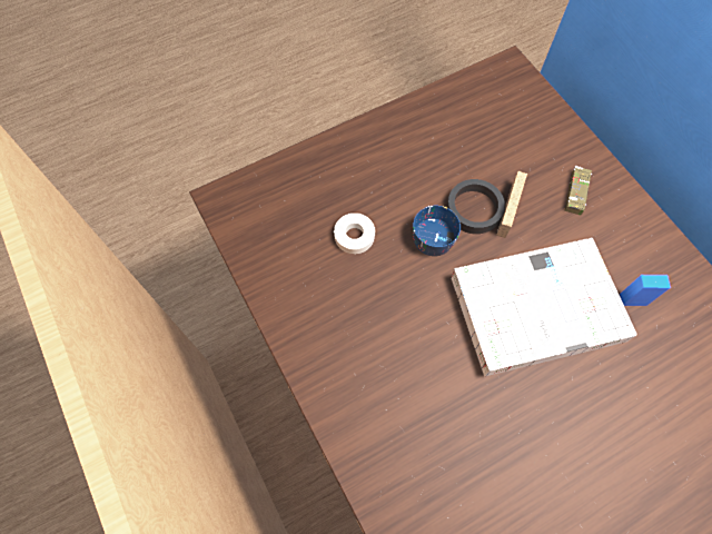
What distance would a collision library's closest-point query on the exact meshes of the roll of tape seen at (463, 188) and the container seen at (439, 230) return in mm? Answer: 7
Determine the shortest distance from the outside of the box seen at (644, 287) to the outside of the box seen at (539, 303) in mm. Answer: 18
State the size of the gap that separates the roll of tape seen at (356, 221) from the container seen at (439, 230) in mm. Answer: 65
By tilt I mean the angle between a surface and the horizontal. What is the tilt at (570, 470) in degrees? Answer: 0
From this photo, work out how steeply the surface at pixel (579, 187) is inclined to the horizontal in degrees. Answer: 0
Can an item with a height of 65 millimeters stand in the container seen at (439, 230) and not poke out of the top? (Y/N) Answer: N
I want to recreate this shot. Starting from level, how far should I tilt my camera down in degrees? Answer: 66
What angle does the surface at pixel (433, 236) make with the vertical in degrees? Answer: 90
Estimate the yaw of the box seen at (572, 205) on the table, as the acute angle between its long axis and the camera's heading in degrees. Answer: 18
